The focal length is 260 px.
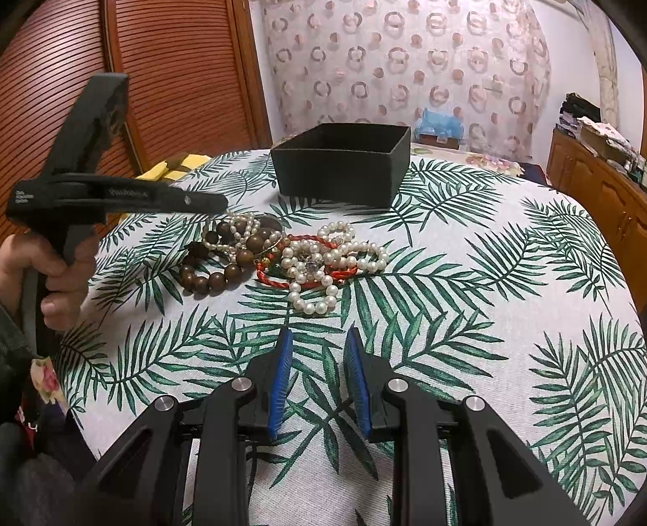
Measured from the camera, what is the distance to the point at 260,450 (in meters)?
0.099

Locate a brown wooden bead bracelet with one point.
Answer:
(215,266)

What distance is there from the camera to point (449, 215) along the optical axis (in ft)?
0.745

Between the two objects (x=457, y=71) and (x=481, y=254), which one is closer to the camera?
(x=481, y=254)

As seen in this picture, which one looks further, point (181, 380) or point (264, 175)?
point (264, 175)

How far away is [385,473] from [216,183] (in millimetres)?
405

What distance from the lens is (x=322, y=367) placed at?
0.434 feet

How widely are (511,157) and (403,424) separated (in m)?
2.262

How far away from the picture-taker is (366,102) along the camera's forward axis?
1.786 metres

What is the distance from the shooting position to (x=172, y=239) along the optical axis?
25.6 centimetres

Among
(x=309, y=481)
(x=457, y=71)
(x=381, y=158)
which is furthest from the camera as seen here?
(x=457, y=71)

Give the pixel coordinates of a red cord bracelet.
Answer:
(263,276)

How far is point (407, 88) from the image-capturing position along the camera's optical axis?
159.1 cm

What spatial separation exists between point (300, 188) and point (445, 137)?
1.829 meters

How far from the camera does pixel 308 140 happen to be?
1.025 feet

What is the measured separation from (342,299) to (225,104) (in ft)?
4.271

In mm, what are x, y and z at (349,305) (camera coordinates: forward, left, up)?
(163, -17, -27)

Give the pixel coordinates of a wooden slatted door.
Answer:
[162,66]

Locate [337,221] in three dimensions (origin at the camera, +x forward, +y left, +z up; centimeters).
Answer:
(23.8, -1.3, 3.9)

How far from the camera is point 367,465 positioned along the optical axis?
90mm
